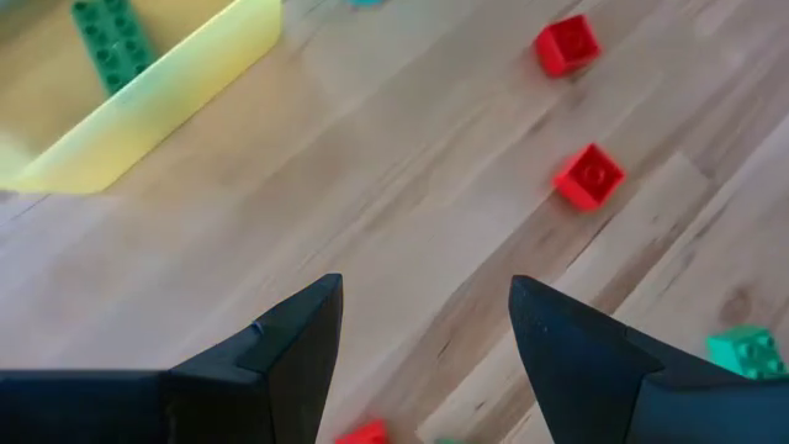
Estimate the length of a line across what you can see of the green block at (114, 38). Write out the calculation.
True size ≈ 3.3 cm
Edges: (87, 51), (141, 27)
Size in pixels = √((141 − 87)² + (51 − 27)²) = 59 px
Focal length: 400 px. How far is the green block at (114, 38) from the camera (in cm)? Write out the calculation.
Distance from the camera = focal length × true size / size in pixels = 400 × 3.3 / 59 = 22.4 cm
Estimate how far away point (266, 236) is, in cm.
24.8
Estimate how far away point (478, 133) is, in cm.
27.7
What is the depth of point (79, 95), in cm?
24.2
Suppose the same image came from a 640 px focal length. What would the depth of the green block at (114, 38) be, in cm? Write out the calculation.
Distance from the camera = focal length × true size / size in pixels = 640 × 3.3 / 59 = 35.8 cm
